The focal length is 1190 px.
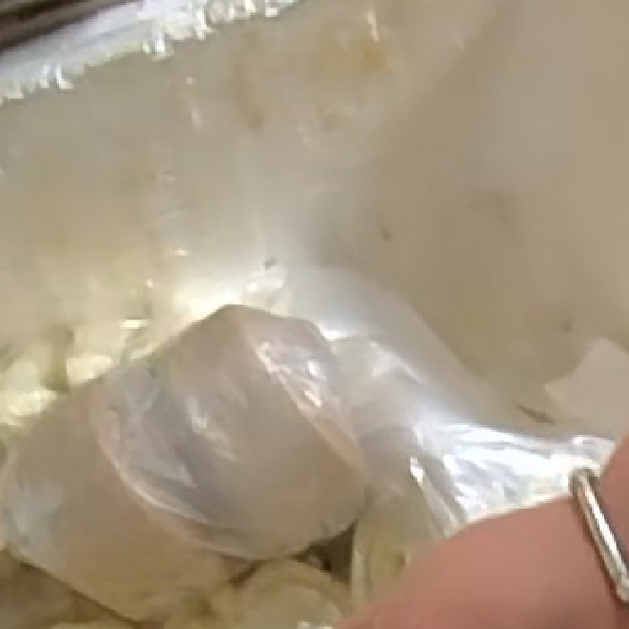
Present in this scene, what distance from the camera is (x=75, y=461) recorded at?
1.882ft

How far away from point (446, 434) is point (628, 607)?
25.1 centimetres

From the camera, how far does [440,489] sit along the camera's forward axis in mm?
570

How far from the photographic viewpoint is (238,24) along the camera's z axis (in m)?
0.520

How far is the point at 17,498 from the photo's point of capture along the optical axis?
574 millimetres

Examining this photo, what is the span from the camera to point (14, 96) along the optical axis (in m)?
0.507

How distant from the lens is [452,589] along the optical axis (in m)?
0.370

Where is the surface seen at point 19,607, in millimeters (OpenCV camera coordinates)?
(-178, 177, 709)

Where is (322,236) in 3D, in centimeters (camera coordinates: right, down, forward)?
(0.5, -4.9, 76.0)

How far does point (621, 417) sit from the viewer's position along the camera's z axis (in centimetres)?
63.9

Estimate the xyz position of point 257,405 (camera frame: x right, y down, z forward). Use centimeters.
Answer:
(-2.7, 4.3, 55.9)

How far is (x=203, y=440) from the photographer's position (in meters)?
0.563

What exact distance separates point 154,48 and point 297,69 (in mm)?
82

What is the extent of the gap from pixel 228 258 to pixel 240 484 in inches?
8.82

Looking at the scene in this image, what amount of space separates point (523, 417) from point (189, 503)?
0.211 metres

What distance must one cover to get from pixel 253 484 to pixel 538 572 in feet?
0.733

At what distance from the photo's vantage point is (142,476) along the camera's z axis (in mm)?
561
